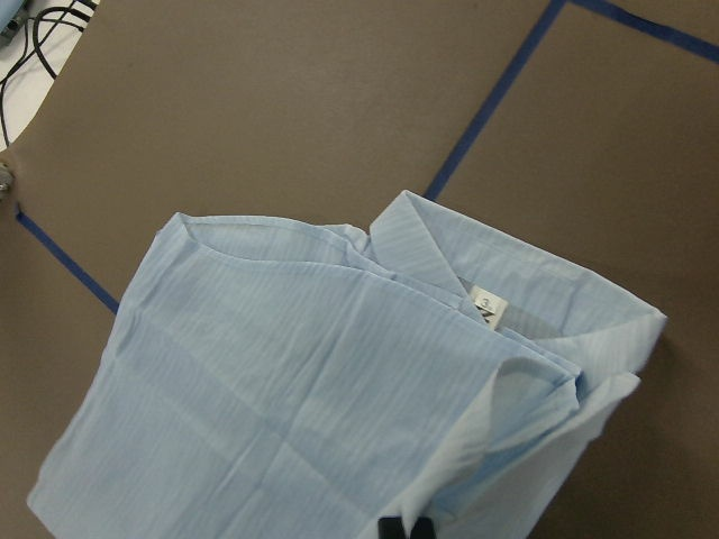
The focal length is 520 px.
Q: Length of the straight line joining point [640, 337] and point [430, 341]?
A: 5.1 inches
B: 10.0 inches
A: A
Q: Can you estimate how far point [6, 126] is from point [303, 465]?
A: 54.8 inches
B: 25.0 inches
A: B
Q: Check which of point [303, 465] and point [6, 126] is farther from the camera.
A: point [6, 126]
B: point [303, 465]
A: A
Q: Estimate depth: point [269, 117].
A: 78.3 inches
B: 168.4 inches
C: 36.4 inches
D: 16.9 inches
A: D
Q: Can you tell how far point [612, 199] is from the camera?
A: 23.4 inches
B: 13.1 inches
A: B
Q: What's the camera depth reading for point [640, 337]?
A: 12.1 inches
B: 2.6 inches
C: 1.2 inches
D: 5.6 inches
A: A
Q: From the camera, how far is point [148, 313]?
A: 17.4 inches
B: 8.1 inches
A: A
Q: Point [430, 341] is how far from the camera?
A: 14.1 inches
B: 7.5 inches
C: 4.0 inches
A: A
